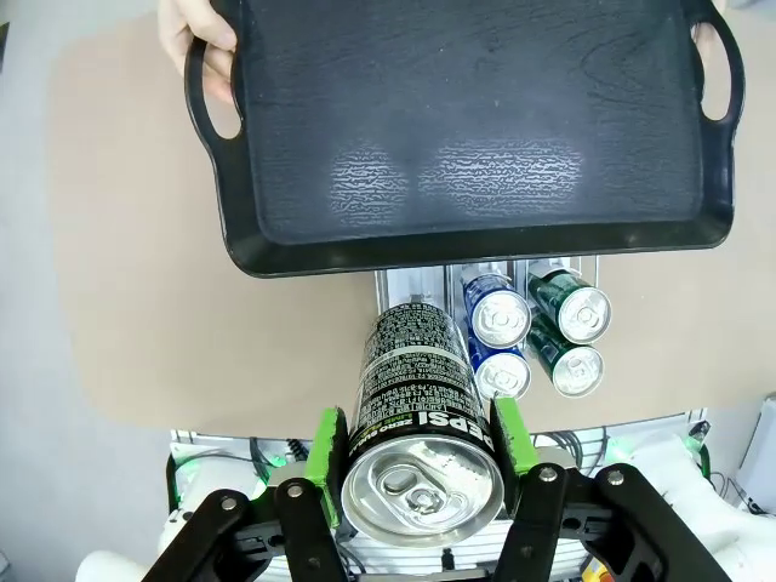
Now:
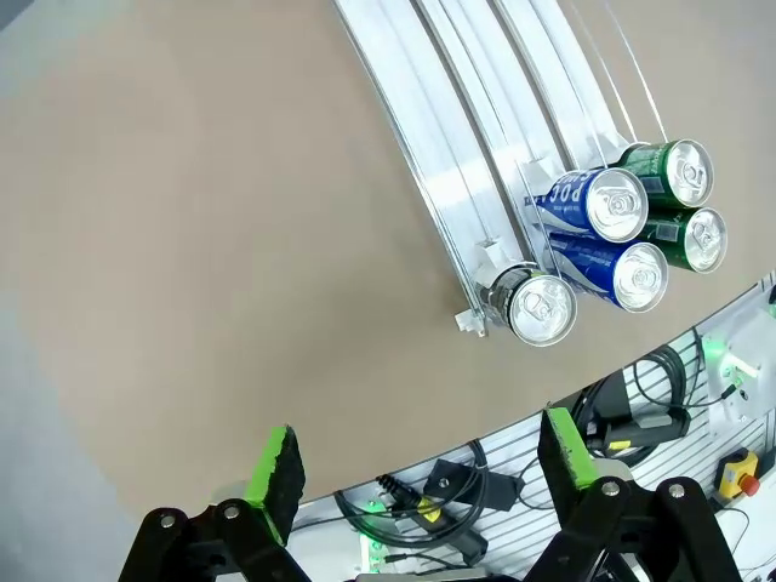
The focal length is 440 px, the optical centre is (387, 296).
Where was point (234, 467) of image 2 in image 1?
[176, 389]
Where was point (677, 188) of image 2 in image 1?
[568, 323]
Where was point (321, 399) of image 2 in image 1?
[256, 364]
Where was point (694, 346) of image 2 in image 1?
[599, 442]
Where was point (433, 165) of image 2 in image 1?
hidden
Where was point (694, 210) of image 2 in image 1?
[576, 345]
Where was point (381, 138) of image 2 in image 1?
hidden
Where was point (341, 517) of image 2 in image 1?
[249, 459]
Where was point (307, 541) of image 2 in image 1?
[216, 469]
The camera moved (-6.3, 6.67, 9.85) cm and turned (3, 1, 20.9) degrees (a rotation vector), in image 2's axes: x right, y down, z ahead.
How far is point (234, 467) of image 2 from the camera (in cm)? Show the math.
Same point in image 1: (176, 389)
Lens distortion: too large to triangulate
Depth ≈ 45.4 cm
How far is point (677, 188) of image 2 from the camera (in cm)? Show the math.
Same point in image 1: (568, 323)
Lens distortion: too large to triangulate
Depth ≈ 26.9 cm
